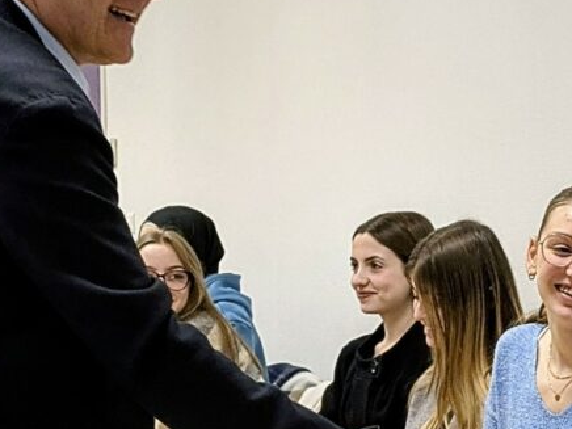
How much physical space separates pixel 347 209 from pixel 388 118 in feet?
1.48

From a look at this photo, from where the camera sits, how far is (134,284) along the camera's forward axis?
1.92 meters

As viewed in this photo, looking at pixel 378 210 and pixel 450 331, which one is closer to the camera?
pixel 450 331

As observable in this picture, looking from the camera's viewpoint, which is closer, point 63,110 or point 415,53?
point 63,110

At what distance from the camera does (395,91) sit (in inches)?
203

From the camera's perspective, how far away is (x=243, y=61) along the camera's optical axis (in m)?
6.42

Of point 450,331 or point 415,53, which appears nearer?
point 450,331

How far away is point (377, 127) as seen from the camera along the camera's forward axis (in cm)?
527

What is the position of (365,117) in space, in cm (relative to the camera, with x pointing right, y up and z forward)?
(27, 33, 536)

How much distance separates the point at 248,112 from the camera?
20.9 feet

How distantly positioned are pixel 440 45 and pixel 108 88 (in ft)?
10.9

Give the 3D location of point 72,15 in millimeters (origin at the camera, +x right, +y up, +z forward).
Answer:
(-280, 263, 2129)

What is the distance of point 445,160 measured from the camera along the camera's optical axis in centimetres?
483

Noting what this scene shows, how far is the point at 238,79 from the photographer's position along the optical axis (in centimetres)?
647

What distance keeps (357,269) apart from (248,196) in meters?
2.16

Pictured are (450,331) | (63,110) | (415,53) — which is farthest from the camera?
(415,53)

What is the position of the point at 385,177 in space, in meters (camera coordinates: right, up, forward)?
(0.33, 0.12, 5.21)

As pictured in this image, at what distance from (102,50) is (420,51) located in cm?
293

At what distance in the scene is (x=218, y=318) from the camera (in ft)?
14.9

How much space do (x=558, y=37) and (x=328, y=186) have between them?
5.18 feet

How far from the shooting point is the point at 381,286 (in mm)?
4130

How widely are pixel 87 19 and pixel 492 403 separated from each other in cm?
125

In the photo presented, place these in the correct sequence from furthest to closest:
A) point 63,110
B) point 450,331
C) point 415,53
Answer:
point 415,53, point 450,331, point 63,110
